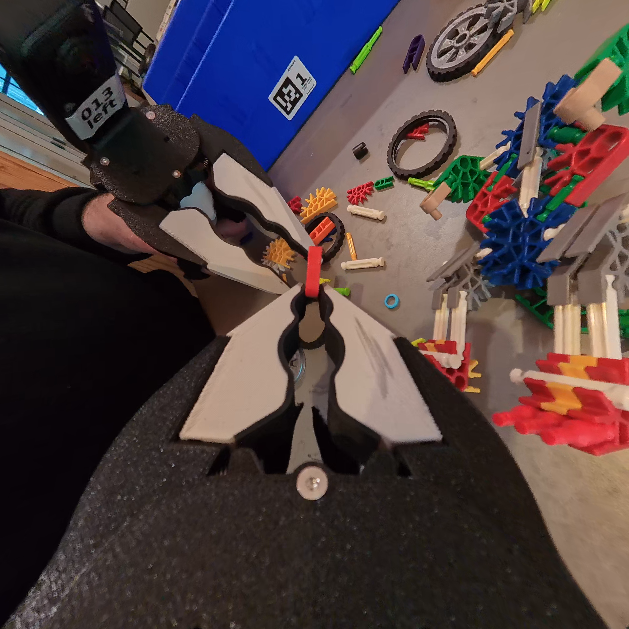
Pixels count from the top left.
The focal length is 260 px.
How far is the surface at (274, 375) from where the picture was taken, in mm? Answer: Approximately 80mm.
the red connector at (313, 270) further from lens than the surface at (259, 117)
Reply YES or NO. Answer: NO
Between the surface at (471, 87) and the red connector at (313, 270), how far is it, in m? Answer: Best guess: 0.168m.
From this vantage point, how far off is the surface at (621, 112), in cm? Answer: Somewhere near 8.5cm.
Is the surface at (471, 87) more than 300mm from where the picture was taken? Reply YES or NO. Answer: NO
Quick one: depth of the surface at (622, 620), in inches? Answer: It's about 3.7in away.
